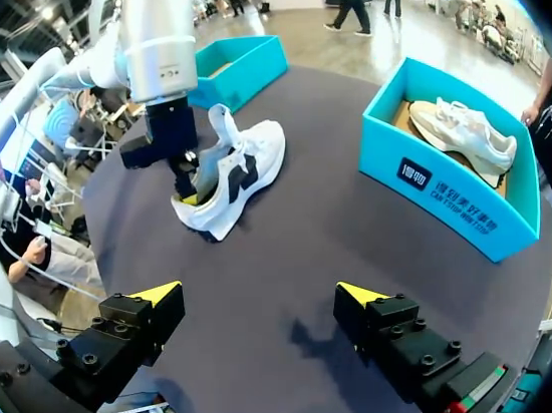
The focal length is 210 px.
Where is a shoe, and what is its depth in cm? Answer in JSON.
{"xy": [244, 162], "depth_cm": 38.3}
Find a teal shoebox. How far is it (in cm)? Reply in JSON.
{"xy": [414, 172], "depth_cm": 26.8}
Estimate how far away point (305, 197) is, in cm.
39.7
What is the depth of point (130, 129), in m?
0.852
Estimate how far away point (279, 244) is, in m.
0.374
